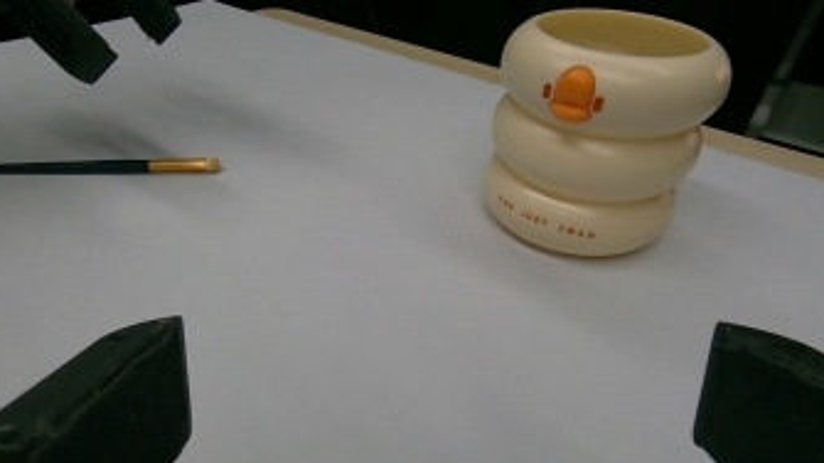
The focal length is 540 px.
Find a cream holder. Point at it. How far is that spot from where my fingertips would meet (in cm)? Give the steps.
Where the fingertips would meet: pixel (430, 326), depth ≈ 11.2 cm
Cream holder: pixel (596, 168), depth ≈ 24.0 cm
Ahead = object depth - fingertip depth = 24.0 - 11.2 = 12.8 cm
Right of the fingertips ≈ 8.5 cm
Down from the fingertips ≈ -6.3 cm
Total distance = √(ahead² + right² + down²) = √(12.8² + 8.5² + (-6.3)²) = 16.6 cm
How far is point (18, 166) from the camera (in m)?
0.336
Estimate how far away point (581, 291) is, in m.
0.256
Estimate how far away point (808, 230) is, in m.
0.300
